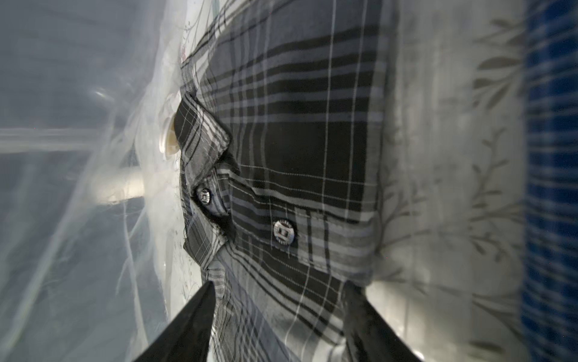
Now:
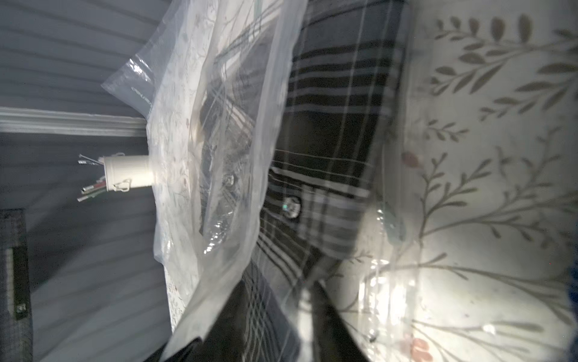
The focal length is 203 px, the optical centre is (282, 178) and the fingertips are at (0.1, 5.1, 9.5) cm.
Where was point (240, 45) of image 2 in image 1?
[208, 43]
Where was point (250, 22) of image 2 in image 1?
[213, 19]
